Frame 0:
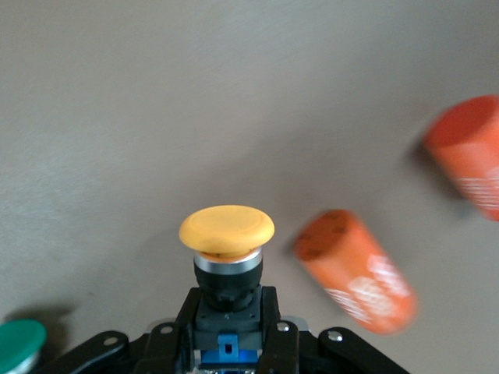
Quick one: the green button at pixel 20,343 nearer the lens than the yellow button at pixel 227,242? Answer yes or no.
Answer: no
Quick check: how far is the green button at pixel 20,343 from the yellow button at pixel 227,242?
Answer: 0.158 meters
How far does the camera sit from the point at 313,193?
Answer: 0.208 meters
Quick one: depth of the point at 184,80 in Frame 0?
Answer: 0.174 meters
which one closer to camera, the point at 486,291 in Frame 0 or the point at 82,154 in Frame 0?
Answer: the point at 82,154 in Frame 0
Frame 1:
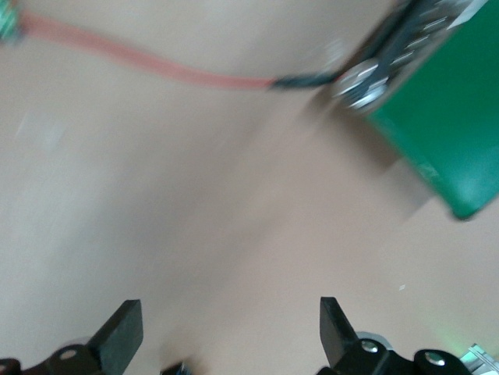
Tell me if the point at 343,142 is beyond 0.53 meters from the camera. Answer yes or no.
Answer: no
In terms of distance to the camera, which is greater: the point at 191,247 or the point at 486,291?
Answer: the point at 486,291
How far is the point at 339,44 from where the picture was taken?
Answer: 0.261 meters
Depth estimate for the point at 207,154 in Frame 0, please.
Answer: 0.188 meters
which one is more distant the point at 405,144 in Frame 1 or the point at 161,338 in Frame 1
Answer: the point at 161,338 in Frame 1
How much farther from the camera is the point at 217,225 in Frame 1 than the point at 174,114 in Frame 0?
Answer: 0.137 meters
